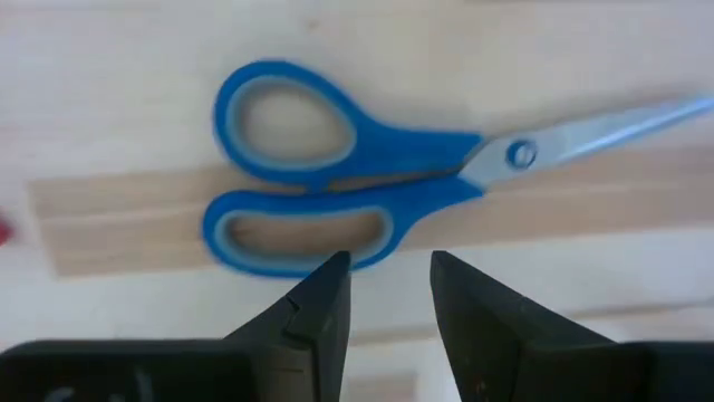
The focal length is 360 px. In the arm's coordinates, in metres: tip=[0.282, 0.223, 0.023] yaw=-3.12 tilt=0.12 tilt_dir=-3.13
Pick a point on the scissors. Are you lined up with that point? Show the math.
Scissors: at (391, 150)
Going straight down, the gripper lands at: (375, 223)
Gap right in the image: about 0.005 m
Gap up in the image: about 0.028 m
Image right, in the arm's axes = (cos(yaw), sin(yaw)) = (cos(-3.12), sin(-3.12)) = (-1.000, -0.022)
Image up, in the arm's axes = (-sin(yaw), cos(yaw)) = (0.022, -1.000)
Move = gap right * image right + gap up * image up = 0.005 * (-1.000, -0.022) + 0.028 * (0.022, -1.000) = (-0.004, -0.028) m
Goal = tip + move = (0.282, 0.223) + (-0.004, -0.028) = (0.278, 0.195) m
Distance to move = sqrt((-0.004)^2 + (-0.028)^2) = 0.028 m
Lined up (within 0.02 m)? 0.028 >= 0.02, so no
